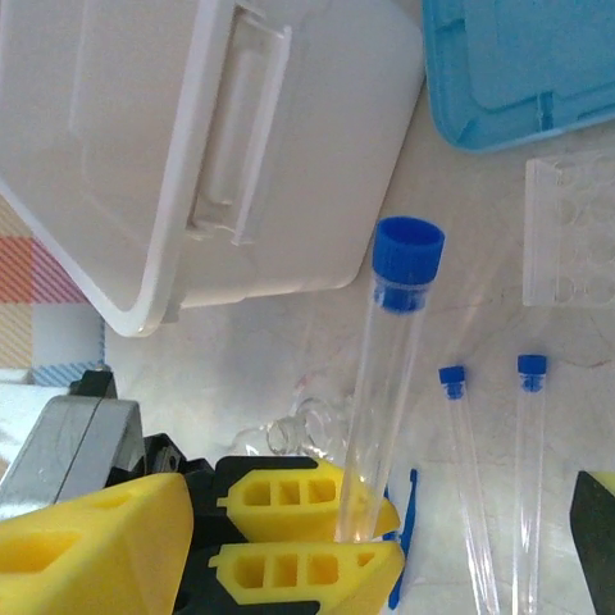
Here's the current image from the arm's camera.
Relative to the fingertips, the closer of the blue lid located at (523, 71) and the blue cap located at (451, 377) is the blue cap.
